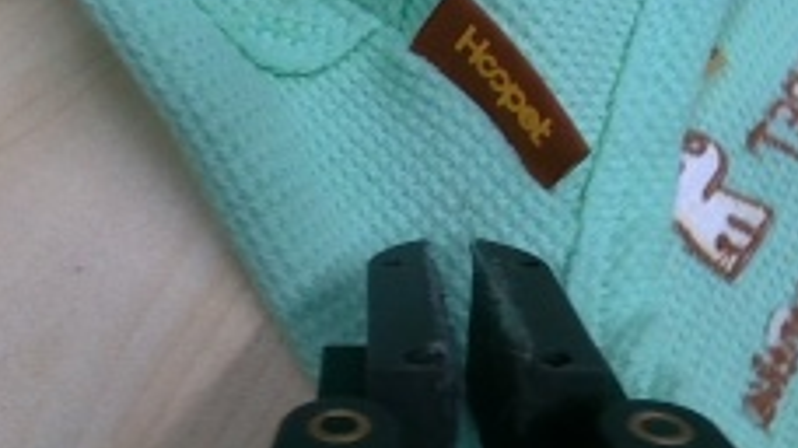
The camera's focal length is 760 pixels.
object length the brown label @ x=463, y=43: 3 cm
